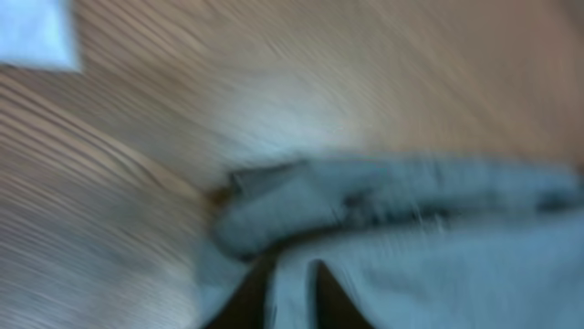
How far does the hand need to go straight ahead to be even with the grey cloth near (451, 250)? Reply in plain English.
About 171 millimetres, forward only.
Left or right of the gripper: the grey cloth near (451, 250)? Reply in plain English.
Looks like right.
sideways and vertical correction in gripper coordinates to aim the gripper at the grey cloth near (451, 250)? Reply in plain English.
Go 169 millimetres right and 147 millimetres down.
